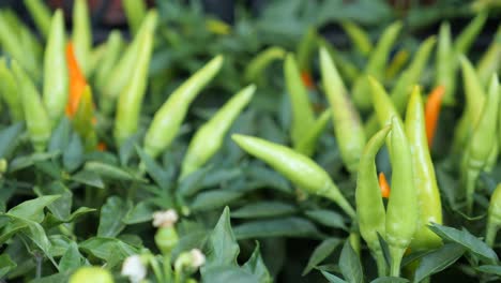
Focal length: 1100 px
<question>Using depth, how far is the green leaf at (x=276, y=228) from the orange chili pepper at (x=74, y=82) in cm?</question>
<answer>12.9 cm</answer>
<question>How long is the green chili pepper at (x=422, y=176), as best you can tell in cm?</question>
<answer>6.4 cm</answer>
